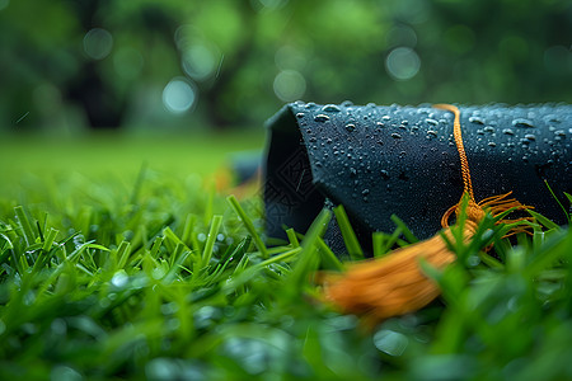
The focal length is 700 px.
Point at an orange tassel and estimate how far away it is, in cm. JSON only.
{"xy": [402, 264], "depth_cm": 27.9}
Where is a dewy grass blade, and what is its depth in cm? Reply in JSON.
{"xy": [308, 253], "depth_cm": 29.4}
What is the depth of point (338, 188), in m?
0.341
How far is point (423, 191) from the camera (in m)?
0.357
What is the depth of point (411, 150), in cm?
36.3
